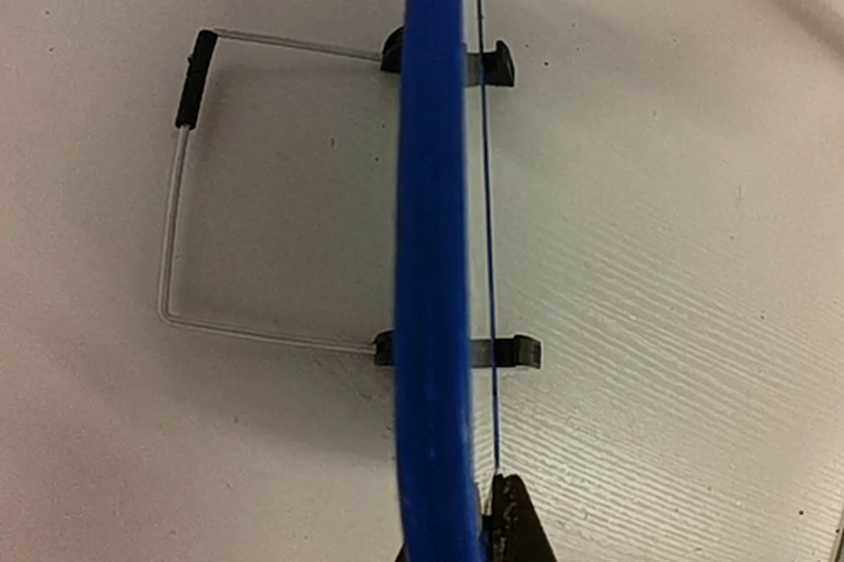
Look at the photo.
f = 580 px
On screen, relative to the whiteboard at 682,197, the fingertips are lower.
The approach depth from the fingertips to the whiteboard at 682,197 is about 23.7cm.
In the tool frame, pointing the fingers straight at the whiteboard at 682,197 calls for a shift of 11.9cm right and 5.2cm down.
